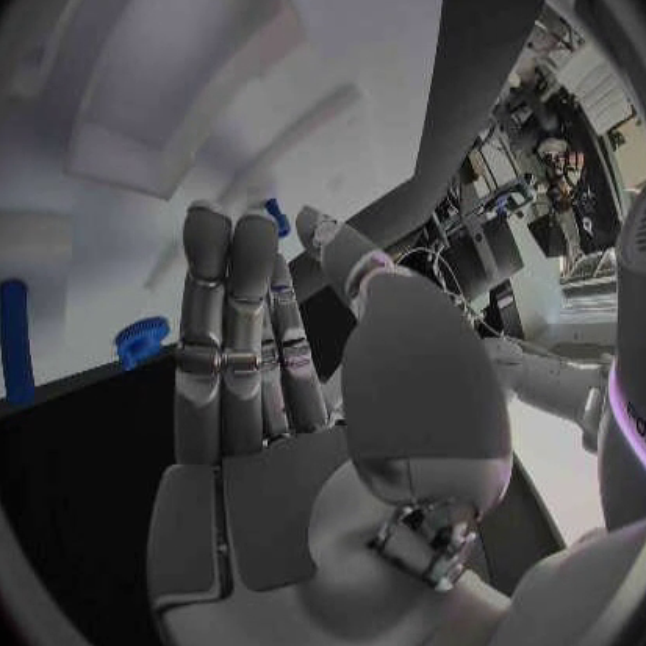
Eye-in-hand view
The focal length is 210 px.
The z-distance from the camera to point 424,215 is 18 in.
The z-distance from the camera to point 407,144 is 6 in.
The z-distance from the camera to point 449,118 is 5 in.
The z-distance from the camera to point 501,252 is 37 in.
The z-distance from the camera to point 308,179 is 5 in.
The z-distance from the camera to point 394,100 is 4 in.
